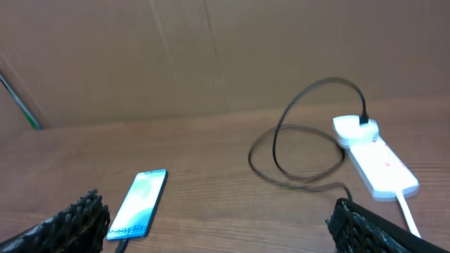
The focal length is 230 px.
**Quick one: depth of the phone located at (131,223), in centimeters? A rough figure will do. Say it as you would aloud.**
Thirty-nine centimetres

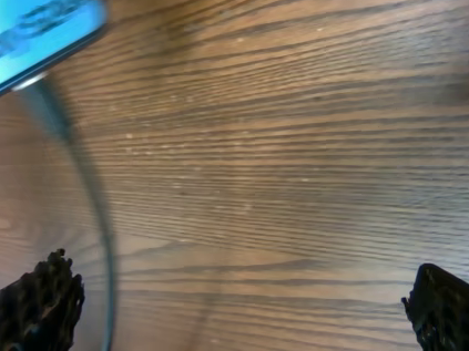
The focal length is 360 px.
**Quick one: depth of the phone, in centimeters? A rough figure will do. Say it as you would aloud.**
Thirteen centimetres

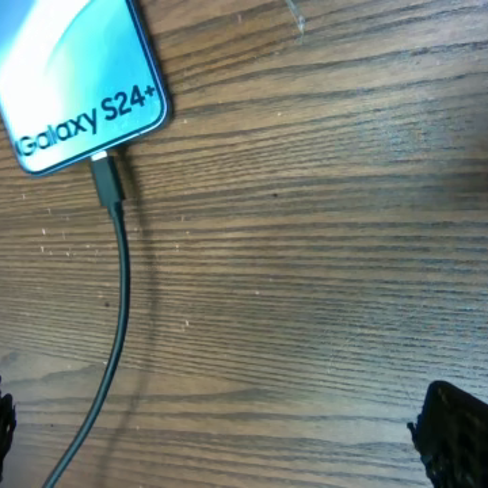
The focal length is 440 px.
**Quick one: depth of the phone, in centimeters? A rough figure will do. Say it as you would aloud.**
Nineteen centimetres

